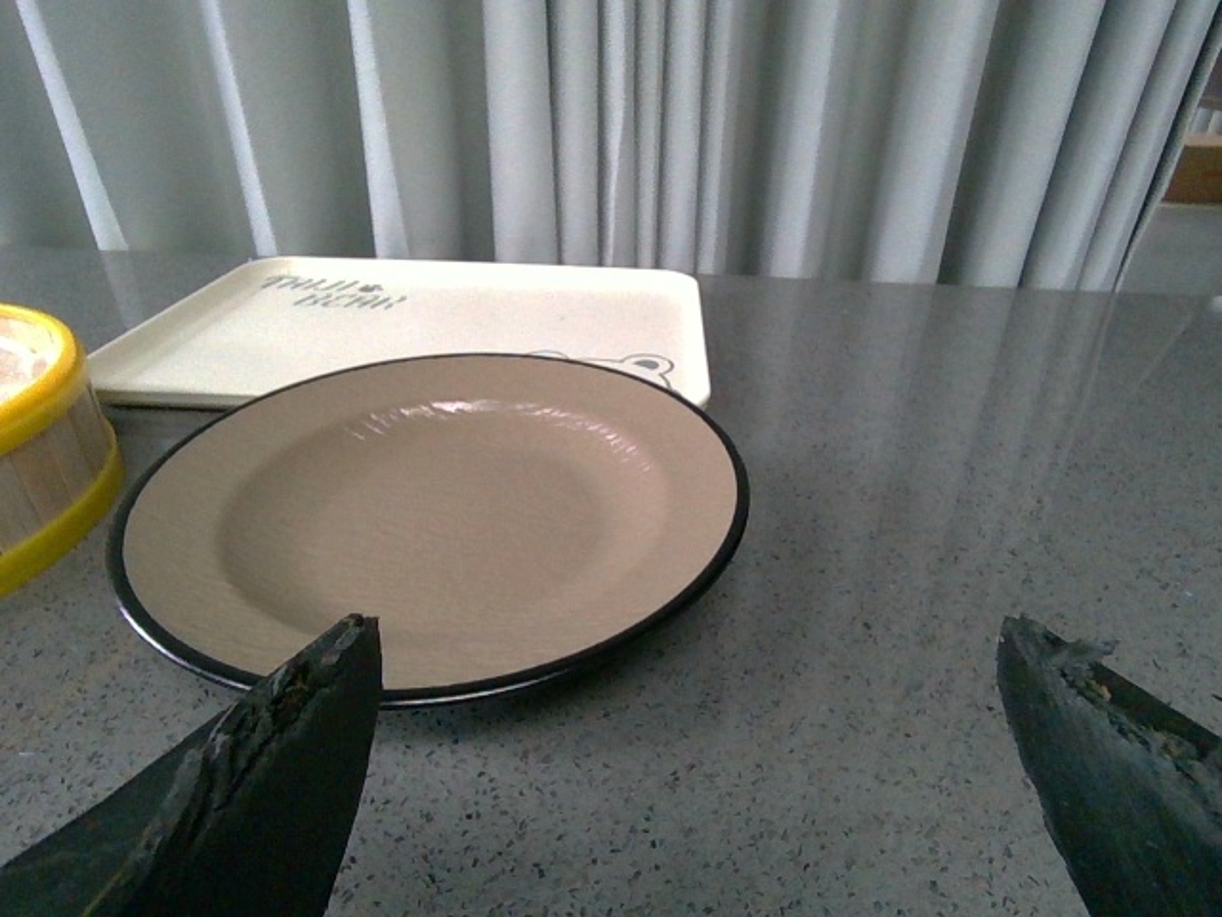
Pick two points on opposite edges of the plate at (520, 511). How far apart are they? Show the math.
Physical size ≈ 21.0 cm
Edge pixels: (109, 557), (748, 503)
Size in pixels = √((748 − 109)² + (557 − 503)²) = 641 px
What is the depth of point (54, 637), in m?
0.277
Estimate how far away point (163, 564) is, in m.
0.241
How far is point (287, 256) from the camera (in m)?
0.680
